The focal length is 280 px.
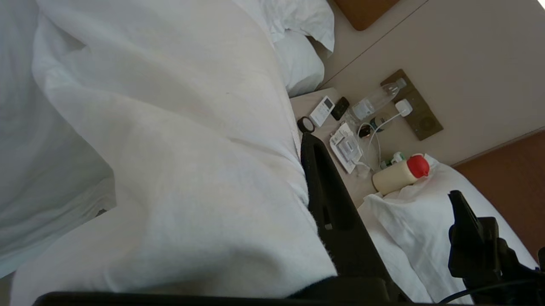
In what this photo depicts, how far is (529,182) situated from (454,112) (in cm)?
29.7

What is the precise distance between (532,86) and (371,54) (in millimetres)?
490

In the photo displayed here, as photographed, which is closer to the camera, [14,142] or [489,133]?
[14,142]

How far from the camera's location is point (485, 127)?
35.45 inches

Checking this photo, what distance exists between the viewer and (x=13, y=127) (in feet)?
1.092

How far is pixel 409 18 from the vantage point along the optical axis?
0.942 metres

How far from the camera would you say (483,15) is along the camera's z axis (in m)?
0.825

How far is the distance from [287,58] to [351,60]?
35.5 centimetres

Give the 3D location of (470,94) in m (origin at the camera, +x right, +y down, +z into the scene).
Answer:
(0.639, -0.200, 0.901)

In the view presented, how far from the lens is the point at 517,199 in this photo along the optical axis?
2.834ft

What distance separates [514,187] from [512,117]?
0.218 m

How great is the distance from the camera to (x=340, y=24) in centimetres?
109.0

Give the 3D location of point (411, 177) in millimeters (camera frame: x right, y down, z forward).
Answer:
(430, 70, 866)

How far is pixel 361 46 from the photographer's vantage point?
1.066 m

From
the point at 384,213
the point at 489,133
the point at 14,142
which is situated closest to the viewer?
the point at 14,142

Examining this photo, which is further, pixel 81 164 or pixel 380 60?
pixel 380 60

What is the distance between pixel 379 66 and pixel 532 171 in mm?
583

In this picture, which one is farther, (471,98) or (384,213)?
(471,98)

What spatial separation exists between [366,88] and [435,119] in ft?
0.890

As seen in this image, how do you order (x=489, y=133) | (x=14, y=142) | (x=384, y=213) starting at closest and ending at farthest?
(x=14, y=142)
(x=384, y=213)
(x=489, y=133)

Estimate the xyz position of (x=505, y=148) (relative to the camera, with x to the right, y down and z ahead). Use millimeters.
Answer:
(728, -23, 868)

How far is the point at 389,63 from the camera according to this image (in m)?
1.021

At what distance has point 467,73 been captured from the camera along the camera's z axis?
0.890 m
